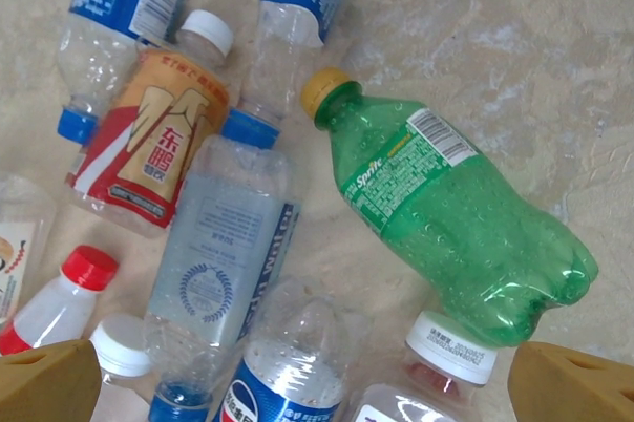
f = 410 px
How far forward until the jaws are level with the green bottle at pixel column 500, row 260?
About 68 millimeters
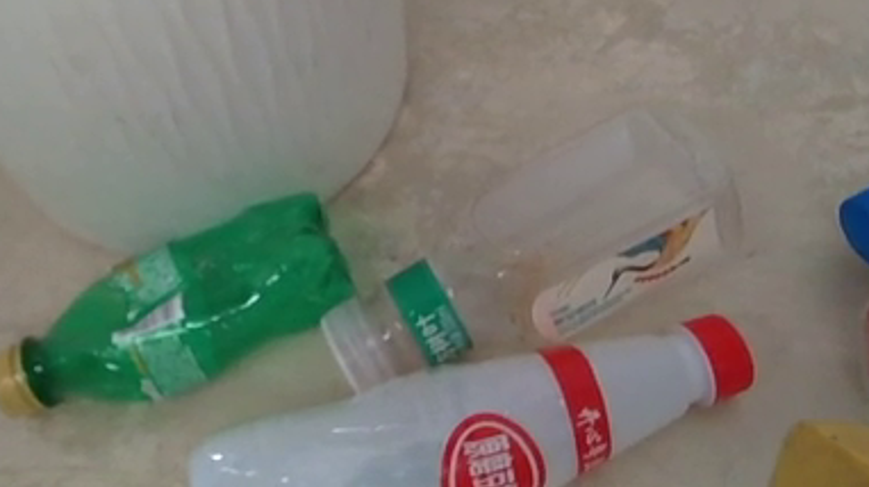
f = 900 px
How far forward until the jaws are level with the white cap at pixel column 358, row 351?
About 202 millimeters
